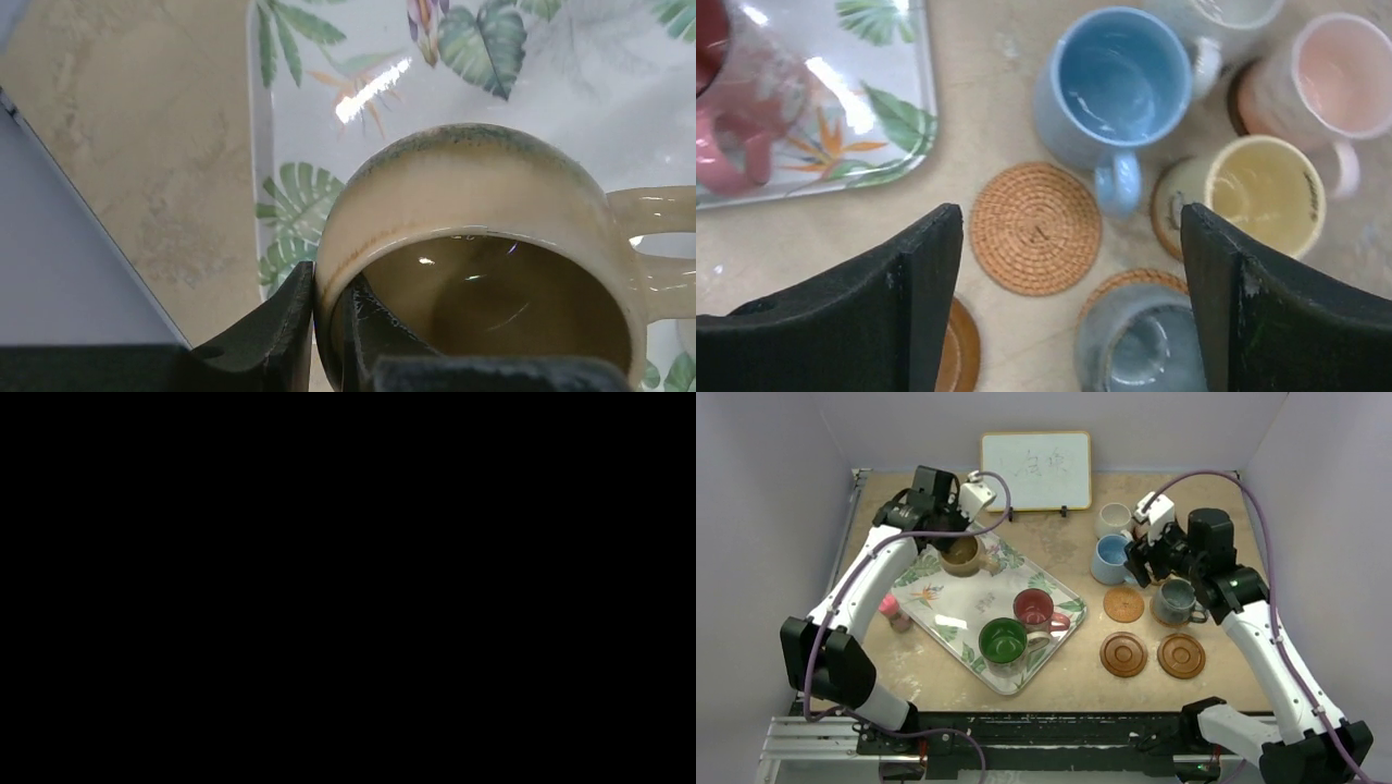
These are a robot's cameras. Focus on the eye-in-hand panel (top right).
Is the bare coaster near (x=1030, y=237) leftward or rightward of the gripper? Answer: Left.
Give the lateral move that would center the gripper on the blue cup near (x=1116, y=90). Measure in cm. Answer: 3.3 cm to the right.
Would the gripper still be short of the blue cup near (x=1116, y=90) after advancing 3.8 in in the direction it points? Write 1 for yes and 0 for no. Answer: 1
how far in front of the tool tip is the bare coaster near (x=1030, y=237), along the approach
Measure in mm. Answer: 110 mm.
